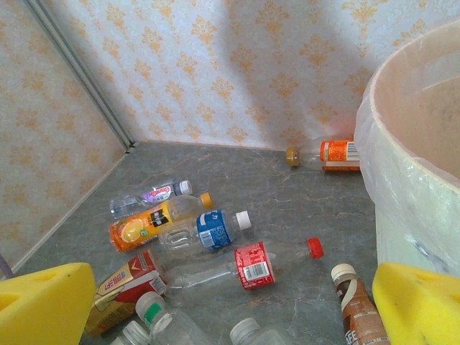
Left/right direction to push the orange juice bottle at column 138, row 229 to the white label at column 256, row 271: right.
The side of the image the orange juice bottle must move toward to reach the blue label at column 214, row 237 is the right.
